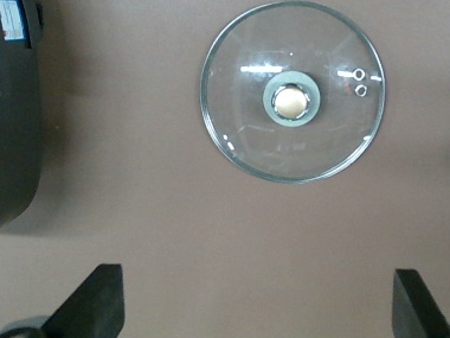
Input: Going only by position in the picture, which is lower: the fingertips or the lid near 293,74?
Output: the fingertips
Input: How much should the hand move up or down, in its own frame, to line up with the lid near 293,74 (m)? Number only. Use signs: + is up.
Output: 0.083
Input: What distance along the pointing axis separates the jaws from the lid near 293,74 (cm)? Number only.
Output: 41.1
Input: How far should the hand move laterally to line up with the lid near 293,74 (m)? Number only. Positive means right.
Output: 0.016
